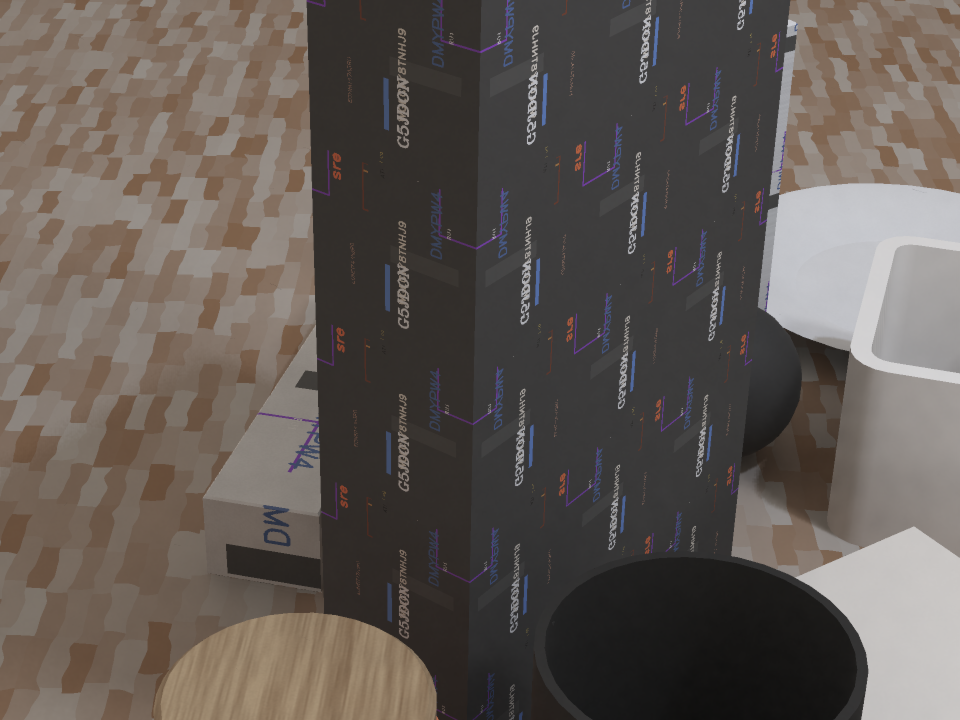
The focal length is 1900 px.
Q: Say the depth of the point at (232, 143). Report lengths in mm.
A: 1057
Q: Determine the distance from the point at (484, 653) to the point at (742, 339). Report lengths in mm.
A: 155
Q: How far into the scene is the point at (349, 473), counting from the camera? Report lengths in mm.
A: 576
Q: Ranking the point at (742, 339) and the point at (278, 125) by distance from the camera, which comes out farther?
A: point at (278, 125)
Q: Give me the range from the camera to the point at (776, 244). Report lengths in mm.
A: 940
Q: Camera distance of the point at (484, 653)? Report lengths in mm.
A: 585
